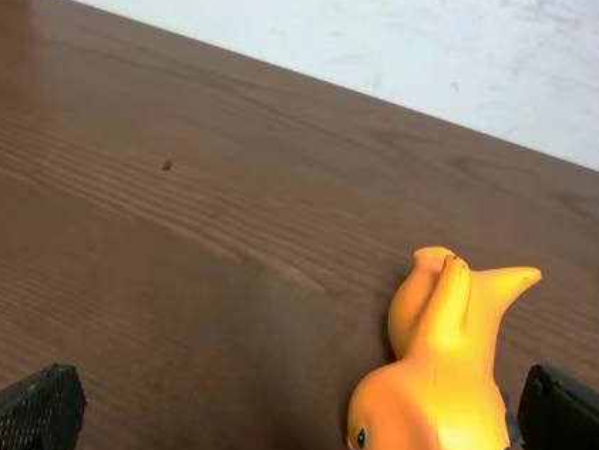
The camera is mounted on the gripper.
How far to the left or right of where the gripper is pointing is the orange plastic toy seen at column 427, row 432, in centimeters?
My estimate is 5.4 centimeters to the right.
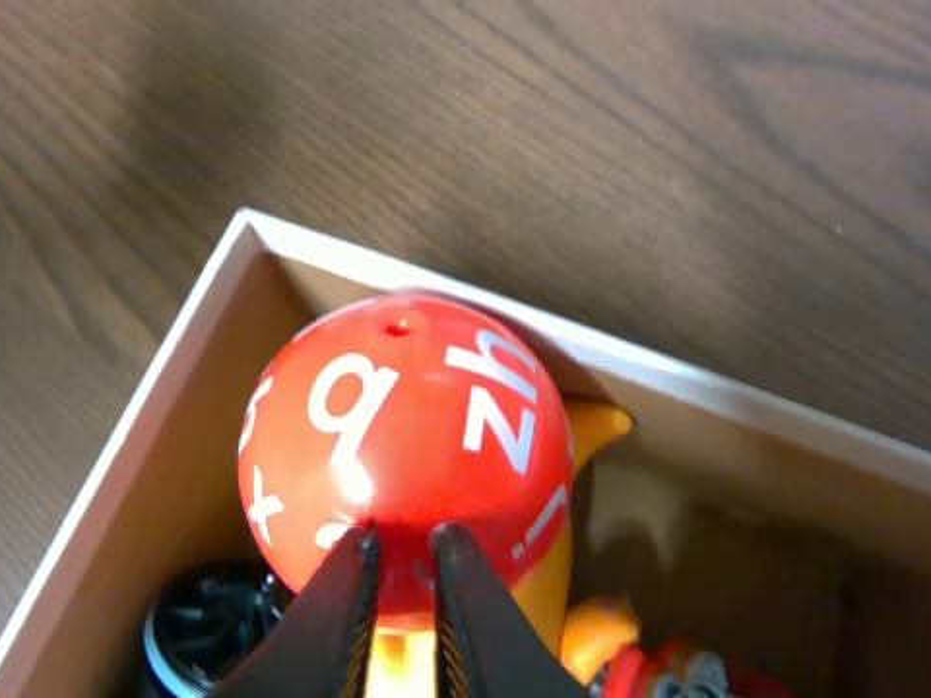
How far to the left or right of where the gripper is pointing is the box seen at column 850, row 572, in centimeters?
My estimate is 13.8 centimeters to the right.
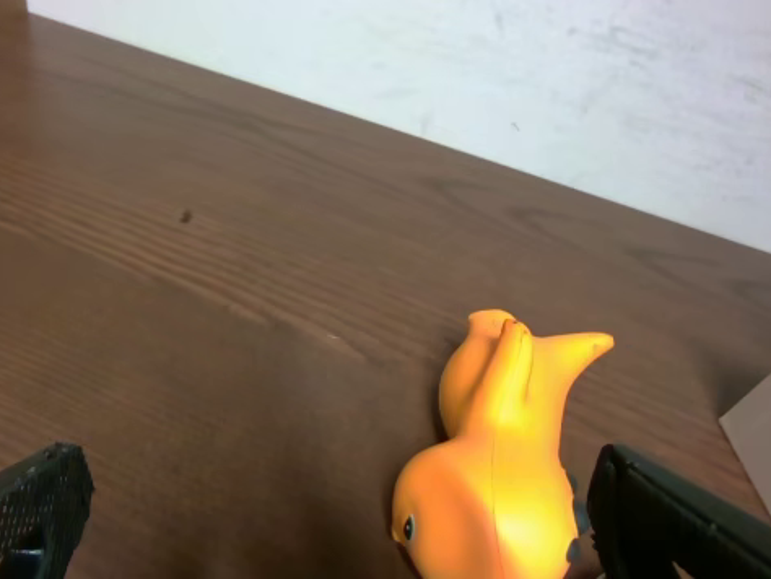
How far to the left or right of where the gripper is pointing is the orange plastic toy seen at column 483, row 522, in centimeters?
My estimate is 5.4 centimeters to the right.
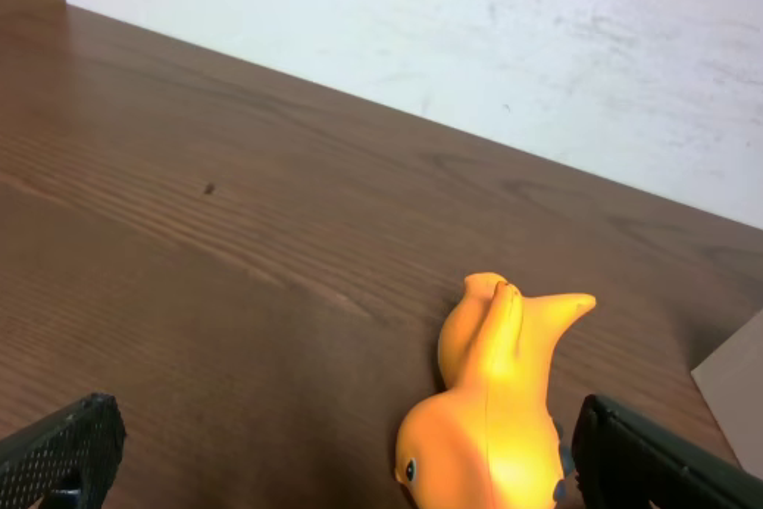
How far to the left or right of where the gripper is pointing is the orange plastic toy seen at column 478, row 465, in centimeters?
My estimate is 5.4 centimeters to the right.
